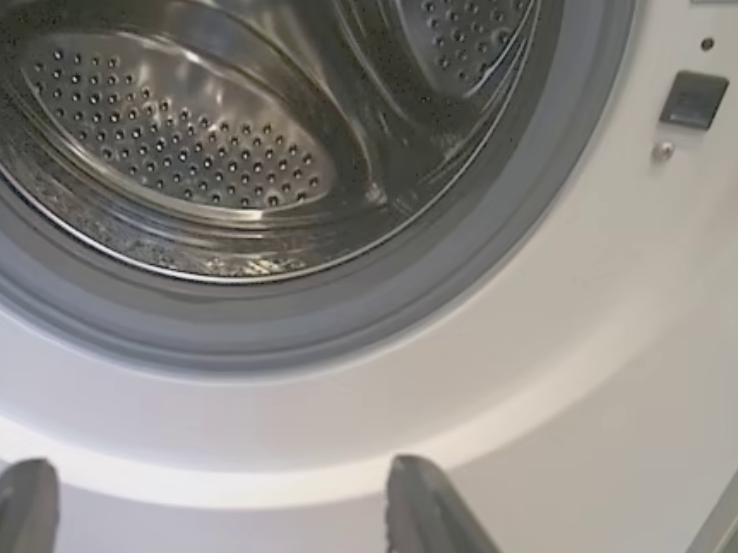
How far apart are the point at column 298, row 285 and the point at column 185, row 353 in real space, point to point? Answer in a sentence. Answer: A string stretched from the point at column 298, row 285 to the point at column 185, row 353 would measure 6.9 cm.
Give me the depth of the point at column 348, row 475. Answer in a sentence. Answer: Seen from the camera, the point at column 348, row 475 lies at a depth of 46.5 cm.
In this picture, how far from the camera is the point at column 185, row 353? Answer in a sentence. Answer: The distance between the camera and the point at column 185, row 353 comes out to 43.4 cm.
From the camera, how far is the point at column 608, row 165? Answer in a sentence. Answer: The distance between the lens and the point at column 608, row 165 is 39.7 cm.
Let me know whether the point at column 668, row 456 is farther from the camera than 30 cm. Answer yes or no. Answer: Yes.
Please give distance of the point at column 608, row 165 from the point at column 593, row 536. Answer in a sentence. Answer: The straight-line distance between the point at column 608, row 165 and the point at column 593, row 536 is 21.2 cm.
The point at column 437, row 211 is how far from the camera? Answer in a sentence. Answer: The point at column 437, row 211 appears at a camera distance of 41.7 cm.
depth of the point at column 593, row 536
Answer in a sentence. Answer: The estimated depth of the point at column 593, row 536 from the camera is 48.1 cm.
